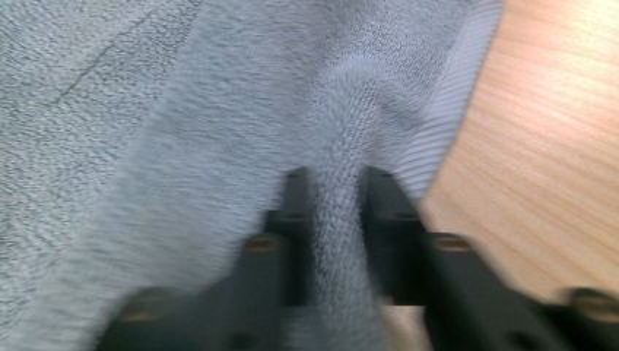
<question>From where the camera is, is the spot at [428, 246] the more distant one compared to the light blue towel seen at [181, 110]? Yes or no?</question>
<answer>no</answer>
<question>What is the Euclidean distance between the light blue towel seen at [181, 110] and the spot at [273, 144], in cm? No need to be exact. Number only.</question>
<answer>5</answer>
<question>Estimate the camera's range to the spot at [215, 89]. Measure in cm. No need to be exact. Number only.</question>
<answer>15</answer>
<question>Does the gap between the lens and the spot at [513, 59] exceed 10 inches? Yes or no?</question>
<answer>no</answer>
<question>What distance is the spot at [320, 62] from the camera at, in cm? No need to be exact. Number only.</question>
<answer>15</answer>
